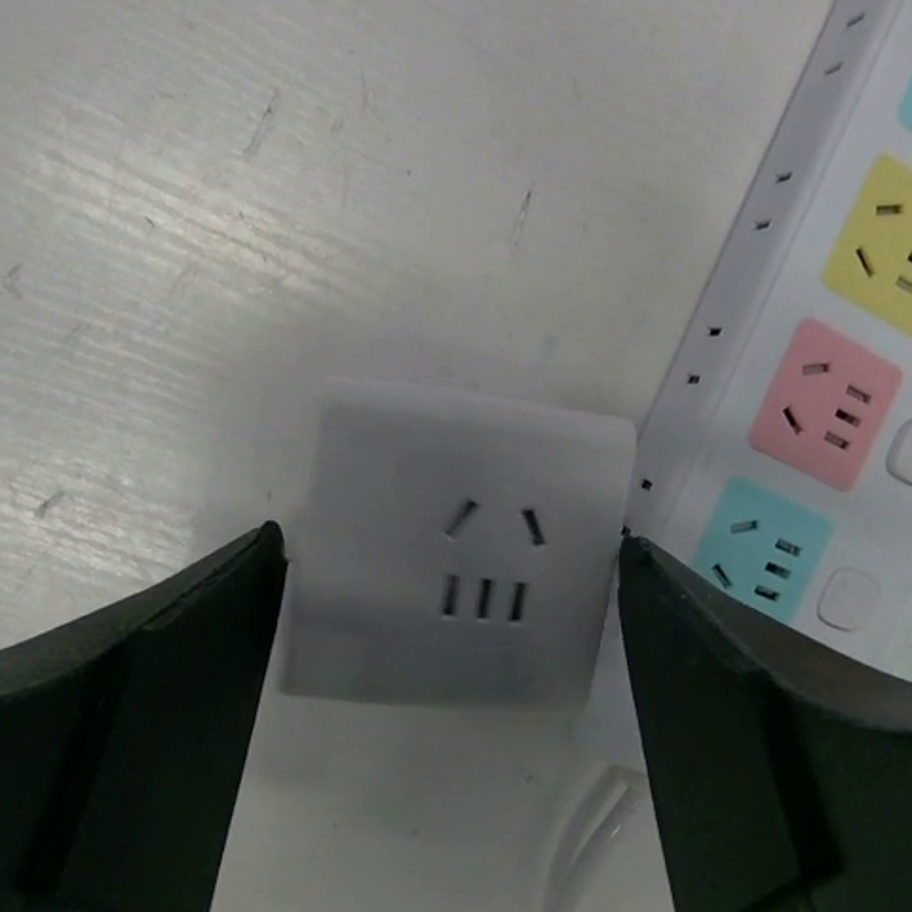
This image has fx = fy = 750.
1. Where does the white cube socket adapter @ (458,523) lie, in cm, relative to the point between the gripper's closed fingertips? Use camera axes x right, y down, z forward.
(0.2, -0.6, -0.9)
